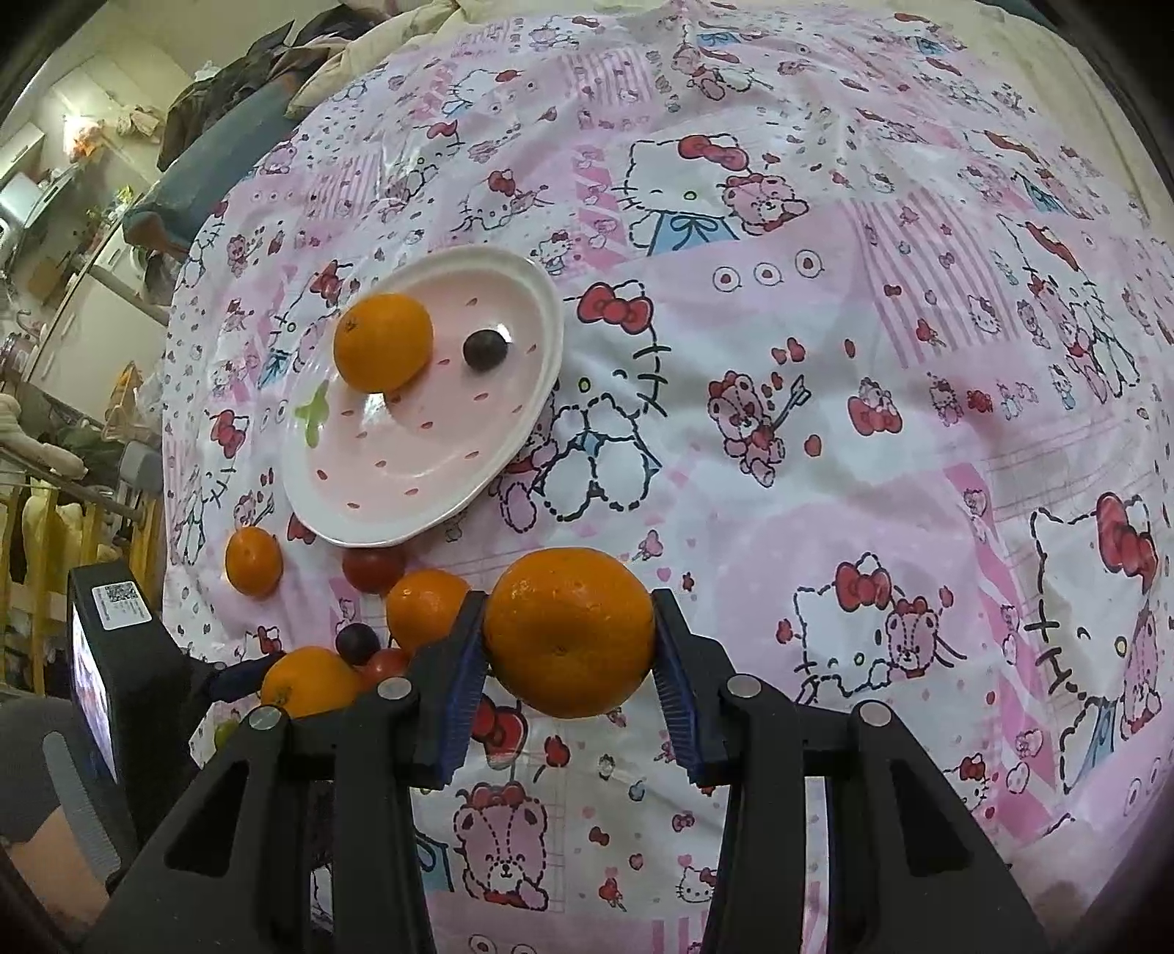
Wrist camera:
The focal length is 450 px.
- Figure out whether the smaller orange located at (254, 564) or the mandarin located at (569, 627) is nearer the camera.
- The mandarin
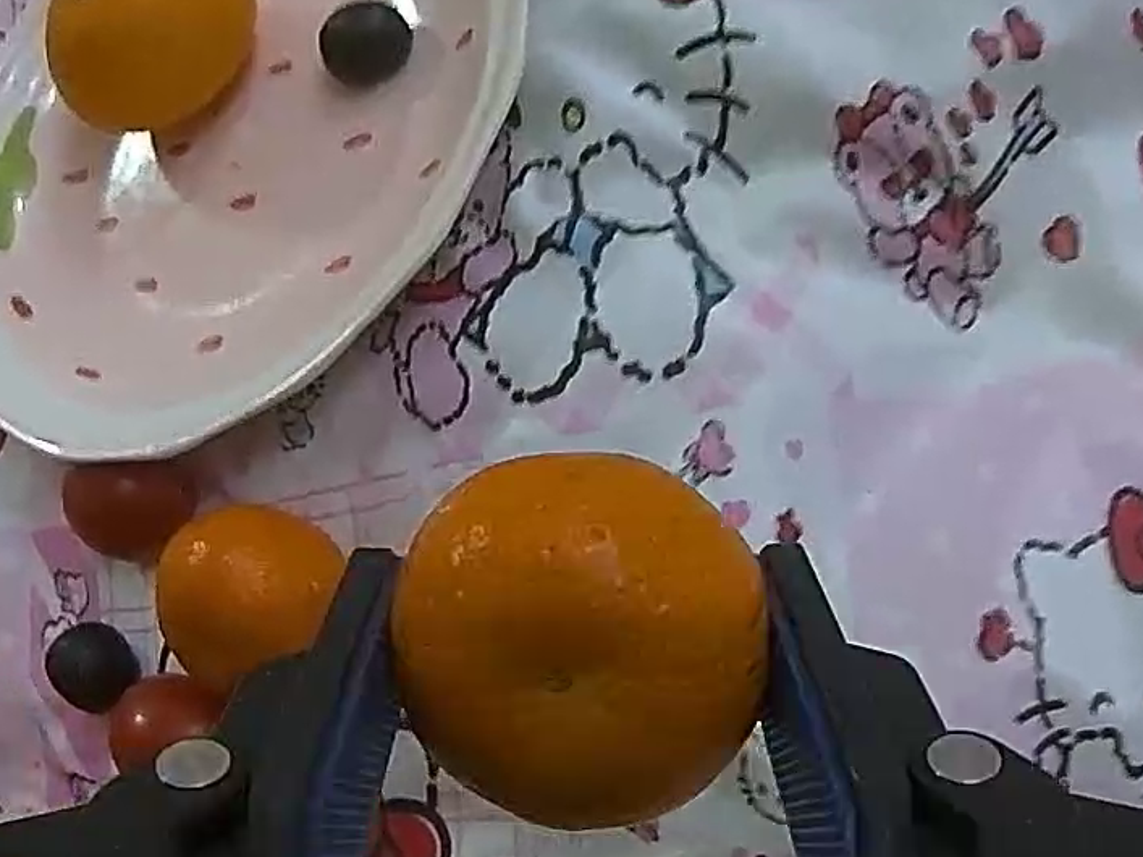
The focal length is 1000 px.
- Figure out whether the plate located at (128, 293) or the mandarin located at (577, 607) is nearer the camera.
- The mandarin
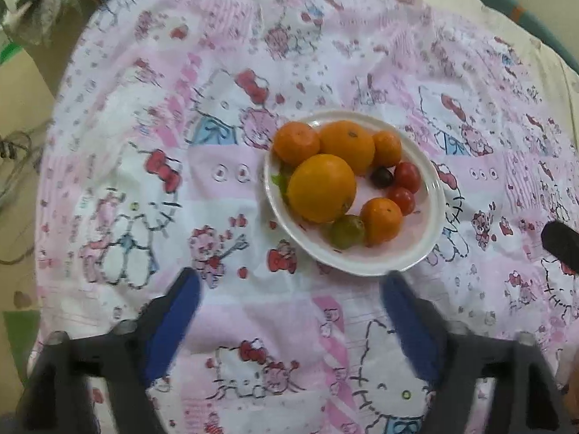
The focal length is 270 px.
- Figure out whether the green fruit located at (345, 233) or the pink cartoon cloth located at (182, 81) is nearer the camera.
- The green fruit
